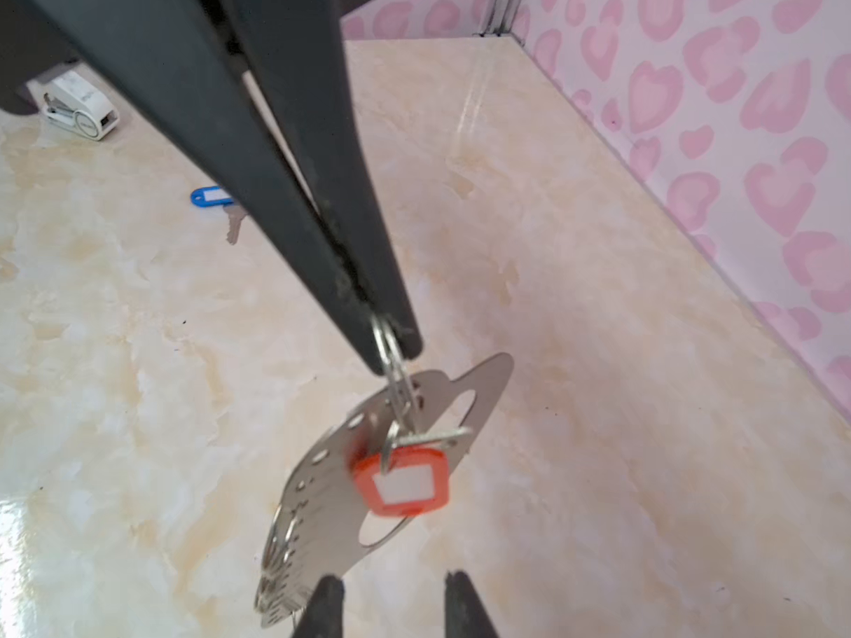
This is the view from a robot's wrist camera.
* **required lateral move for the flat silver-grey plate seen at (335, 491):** left
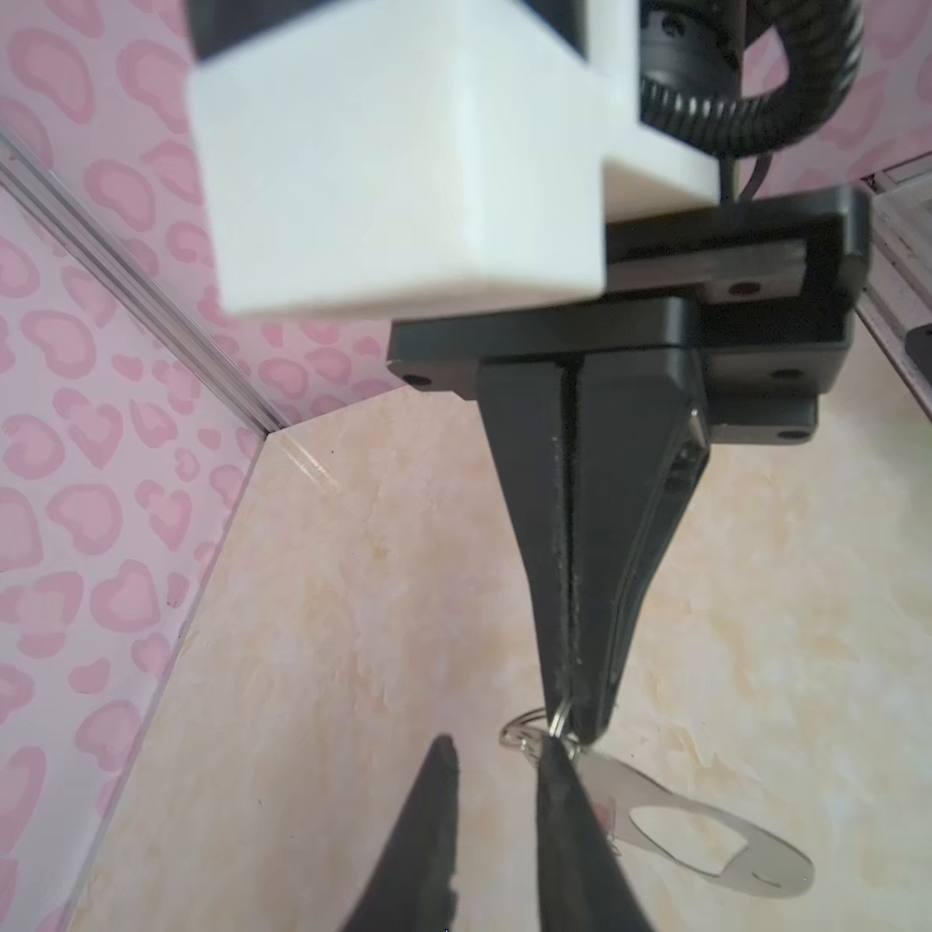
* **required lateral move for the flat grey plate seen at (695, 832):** right
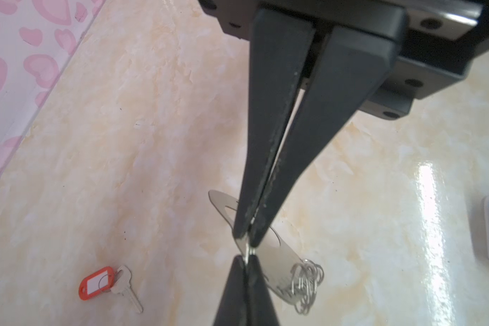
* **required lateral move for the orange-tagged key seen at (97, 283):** left
